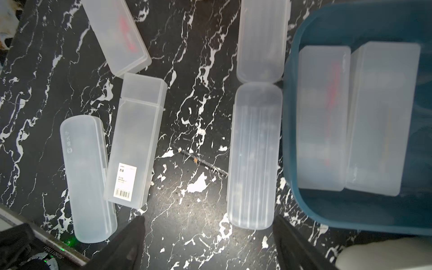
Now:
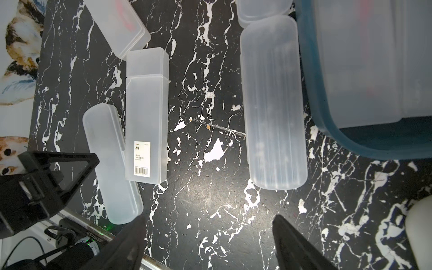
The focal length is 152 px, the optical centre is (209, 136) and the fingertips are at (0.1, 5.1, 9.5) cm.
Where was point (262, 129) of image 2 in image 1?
[243, 172]
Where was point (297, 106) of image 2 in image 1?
[273, 158]
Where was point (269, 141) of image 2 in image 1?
[247, 183]
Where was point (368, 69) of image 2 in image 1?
[327, 145]
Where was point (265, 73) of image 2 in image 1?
[252, 126]
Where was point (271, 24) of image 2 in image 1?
[263, 87]
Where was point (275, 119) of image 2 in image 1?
[254, 166]
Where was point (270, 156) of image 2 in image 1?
[246, 197]
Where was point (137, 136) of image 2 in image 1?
[123, 157]
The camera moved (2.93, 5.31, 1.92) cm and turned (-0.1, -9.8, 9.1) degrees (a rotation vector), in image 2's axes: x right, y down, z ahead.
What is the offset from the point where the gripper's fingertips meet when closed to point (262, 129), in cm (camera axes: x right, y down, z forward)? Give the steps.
Match in image 1: (243, 172)
Lens distortion: small, but non-square pixels can throw off triangulation
Depth ≈ 21.7 cm
Right of the camera ≈ 7.7 cm
Down from the camera ≈ -0.9 cm
From the fingertips = (right, down, depth) − fingertips = (7.7, -0.9, 21.7) − (0.1, 5.1, 9.5) = (7.6, -6.0, 12.2) cm
Would closing now pinch that exact spot? no
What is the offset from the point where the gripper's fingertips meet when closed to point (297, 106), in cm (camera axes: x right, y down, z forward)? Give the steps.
Match in image 1: (273, 158)
Lens distortion: small
Without the rotation = (273, 158) rotated by (0.1, 9.8, -9.1) degrees = (309, 146)
Parallax in y = 146 − 106 = 40 px
Pixels from centre = 146 − 136 = 10 px
Depth = (focal length × move down − pixels from centre × move ahead) / parallax = (152 × 5.31 − 10 × 1.92) / 40 = (807.12 − 19.2) / 40 = 787.92 / 40 = 19.7 cm
Right of the camera ≈ 11.4 cm
Down from the camera ≈ -3.7 cm
From the fingertips = (right, down, depth) − fingertips = (11.4, -3.7, 19.7) − (0.1, 5.1, 9.5) = (11.3, -8.8, 10.2) cm
Would closing now pinch that exact spot? no
